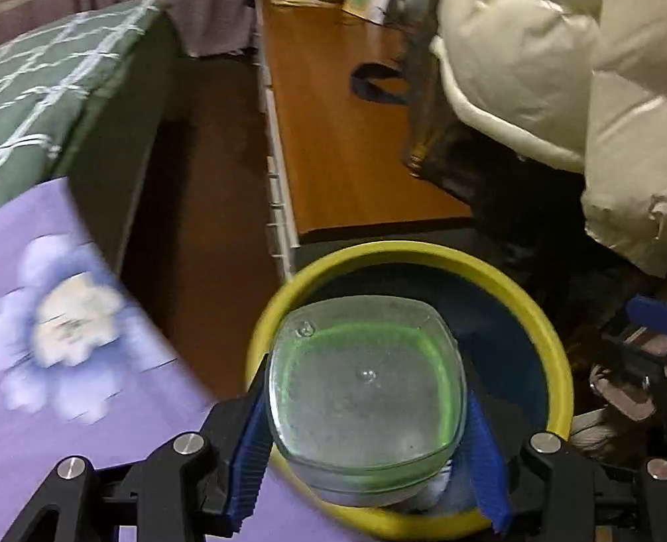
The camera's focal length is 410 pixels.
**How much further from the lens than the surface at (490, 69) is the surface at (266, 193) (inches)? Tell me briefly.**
About 48.4 inches further away.

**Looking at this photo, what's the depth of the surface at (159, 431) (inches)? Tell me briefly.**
About 7.1 inches.

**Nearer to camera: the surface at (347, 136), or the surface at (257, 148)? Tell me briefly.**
Going with the surface at (347, 136).

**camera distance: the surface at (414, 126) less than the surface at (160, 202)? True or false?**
True

